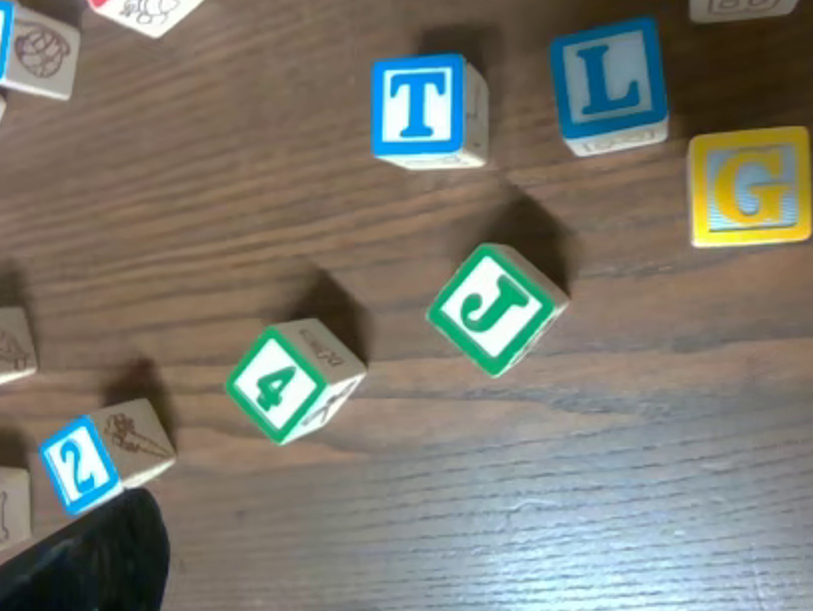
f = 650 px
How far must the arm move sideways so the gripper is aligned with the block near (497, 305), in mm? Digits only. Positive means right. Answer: +6
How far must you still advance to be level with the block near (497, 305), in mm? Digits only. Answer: 103
